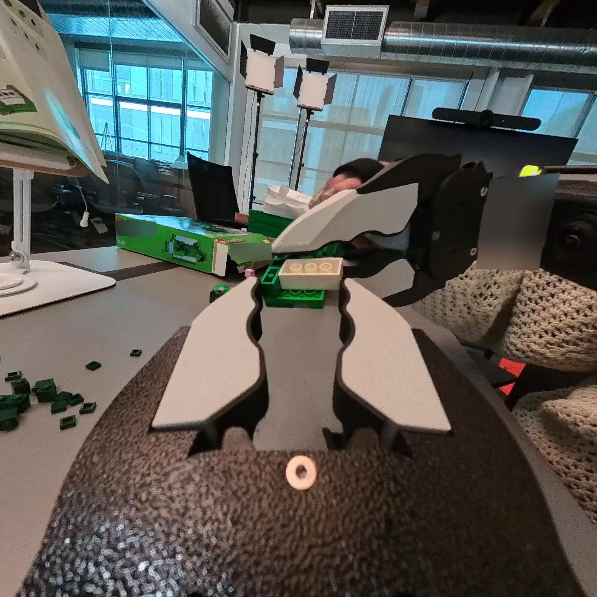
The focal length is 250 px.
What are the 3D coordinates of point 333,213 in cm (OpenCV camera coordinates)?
(1.9, -4.6, 13.5)

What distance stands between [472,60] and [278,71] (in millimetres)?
2533

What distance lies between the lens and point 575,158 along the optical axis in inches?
126.62

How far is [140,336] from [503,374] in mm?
579

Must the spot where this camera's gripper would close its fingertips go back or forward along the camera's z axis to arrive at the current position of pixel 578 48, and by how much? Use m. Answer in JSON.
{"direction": "forward", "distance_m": 2.336}

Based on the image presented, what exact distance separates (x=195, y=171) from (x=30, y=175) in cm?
119.1

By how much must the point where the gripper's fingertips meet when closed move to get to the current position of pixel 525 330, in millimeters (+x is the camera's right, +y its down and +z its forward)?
(228, 41, 107)

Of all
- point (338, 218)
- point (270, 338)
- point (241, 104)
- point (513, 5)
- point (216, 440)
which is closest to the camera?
point (216, 440)

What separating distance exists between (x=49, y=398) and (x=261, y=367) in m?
0.21

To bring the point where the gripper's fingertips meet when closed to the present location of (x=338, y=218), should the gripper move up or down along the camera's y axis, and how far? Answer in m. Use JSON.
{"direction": "up", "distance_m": 0.034}

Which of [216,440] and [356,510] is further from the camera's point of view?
[216,440]

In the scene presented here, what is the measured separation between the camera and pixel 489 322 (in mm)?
267

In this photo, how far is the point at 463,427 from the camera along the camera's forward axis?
0.202ft

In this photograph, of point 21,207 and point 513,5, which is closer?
point 21,207

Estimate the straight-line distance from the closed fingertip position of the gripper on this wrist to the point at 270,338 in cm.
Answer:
19.7

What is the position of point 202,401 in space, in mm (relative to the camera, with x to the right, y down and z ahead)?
(-25, 27, 67)

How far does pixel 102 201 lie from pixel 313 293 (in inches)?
152.08

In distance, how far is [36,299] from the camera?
0.30 metres

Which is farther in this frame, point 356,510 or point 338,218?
point 338,218

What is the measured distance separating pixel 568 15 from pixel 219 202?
4179 millimetres

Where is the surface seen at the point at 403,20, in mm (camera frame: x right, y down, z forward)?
(1240, -3283, 2960)

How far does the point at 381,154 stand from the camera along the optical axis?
8.776ft

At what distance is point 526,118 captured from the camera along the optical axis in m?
2.21

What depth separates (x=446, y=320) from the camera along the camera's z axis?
293 mm

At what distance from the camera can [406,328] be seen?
0.09 meters

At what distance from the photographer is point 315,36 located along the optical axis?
9.807 ft

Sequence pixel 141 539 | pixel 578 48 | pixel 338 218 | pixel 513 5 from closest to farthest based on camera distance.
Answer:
pixel 141 539 → pixel 338 218 → pixel 578 48 → pixel 513 5
